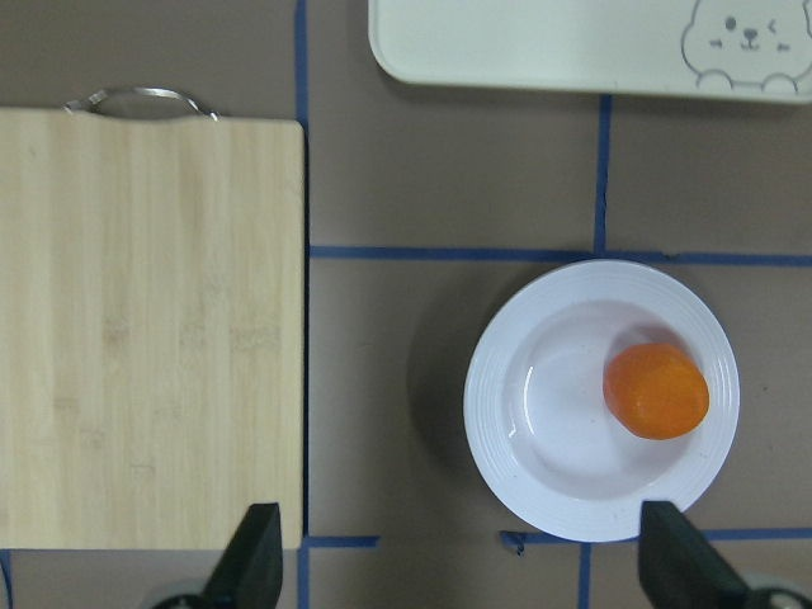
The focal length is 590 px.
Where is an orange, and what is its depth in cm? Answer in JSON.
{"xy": [655, 390], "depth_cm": 42.5}
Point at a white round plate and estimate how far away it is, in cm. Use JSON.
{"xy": [551, 449], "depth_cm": 48.8}
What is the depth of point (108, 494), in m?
0.457
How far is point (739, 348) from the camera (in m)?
0.504
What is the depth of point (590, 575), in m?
0.510
